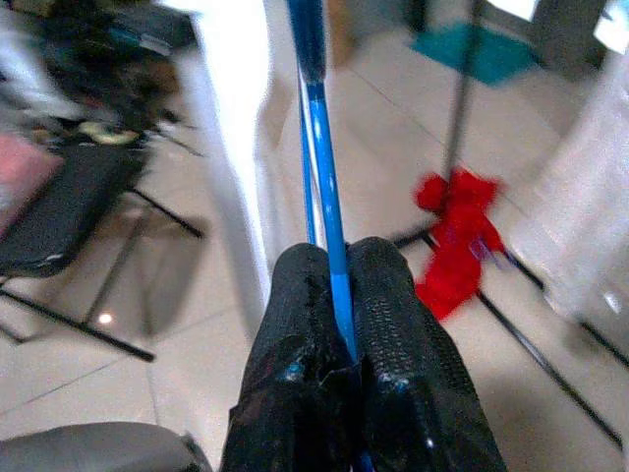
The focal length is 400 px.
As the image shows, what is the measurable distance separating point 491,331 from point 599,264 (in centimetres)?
35.8

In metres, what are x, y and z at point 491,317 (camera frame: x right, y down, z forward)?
(0.401, 0.196, 0.896)

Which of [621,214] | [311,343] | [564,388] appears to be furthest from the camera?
[564,388]

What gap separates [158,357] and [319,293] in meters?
1.022

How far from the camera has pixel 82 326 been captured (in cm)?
89.2

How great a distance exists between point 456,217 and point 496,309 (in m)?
0.241

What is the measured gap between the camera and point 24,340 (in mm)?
1088

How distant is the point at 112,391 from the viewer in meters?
0.941

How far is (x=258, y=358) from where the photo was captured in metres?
0.061

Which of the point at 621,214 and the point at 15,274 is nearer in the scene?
the point at 621,214

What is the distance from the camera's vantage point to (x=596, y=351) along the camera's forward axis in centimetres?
83.0

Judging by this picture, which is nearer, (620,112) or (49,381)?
(620,112)

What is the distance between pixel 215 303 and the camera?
3.361 ft

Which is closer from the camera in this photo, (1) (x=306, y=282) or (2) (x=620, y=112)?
(1) (x=306, y=282)

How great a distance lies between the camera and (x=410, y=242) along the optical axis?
102.7 cm

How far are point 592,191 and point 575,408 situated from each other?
1.555 ft

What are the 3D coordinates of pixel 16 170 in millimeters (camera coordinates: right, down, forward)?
(-644, -129, 848)

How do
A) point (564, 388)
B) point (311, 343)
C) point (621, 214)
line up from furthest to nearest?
1. point (564, 388)
2. point (621, 214)
3. point (311, 343)

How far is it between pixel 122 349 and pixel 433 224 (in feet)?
2.773

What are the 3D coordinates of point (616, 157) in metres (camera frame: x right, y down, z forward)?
(0.395, -0.095, 0.517)

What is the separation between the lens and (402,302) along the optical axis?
0.224ft

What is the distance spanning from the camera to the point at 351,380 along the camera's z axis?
0.061 m

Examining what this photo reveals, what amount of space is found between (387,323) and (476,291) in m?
0.928
